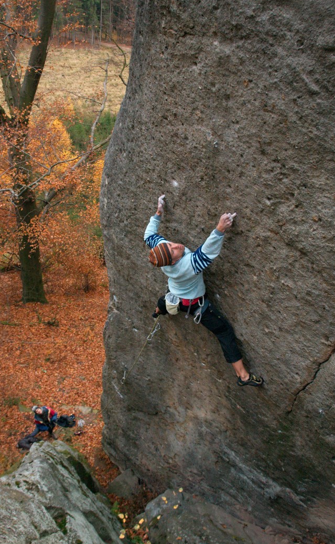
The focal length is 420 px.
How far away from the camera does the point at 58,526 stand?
410cm

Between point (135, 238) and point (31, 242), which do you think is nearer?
point (135, 238)

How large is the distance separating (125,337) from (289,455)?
2.73m

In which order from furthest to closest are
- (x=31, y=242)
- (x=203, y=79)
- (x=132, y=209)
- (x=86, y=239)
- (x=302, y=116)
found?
(x=86, y=239) > (x=31, y=242) > (x=132, y=209) > (x=203, y=79) > (x=302, y=116)

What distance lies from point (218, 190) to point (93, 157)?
35.7 feet

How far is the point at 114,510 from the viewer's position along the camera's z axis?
5.75 m

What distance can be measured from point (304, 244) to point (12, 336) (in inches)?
427

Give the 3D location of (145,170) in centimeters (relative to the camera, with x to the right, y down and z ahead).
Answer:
(-25, -116, 477)

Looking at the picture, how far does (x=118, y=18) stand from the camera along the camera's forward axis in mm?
33119

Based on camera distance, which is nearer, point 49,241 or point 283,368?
point 283,368

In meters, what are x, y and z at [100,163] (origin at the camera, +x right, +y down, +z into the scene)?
(-2.72, -4.39, 16.89)

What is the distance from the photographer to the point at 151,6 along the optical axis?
405 centimetres

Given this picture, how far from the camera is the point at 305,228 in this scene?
3.51 m

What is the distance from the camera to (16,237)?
13.0 metres

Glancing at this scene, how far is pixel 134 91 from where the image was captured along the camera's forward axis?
4613 millimetres

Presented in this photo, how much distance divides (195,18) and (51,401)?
8.78 metres

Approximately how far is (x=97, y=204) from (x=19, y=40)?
6.65 m

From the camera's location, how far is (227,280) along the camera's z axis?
4.40 metres

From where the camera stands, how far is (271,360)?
4.26 metres

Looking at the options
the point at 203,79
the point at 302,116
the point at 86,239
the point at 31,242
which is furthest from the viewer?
the point at 86,239

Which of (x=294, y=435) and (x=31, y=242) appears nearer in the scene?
(x=294, y=435)

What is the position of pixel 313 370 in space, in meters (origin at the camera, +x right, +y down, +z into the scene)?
(1.37, 0.92, 3.93)

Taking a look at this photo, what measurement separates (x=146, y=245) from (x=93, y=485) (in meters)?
3.48
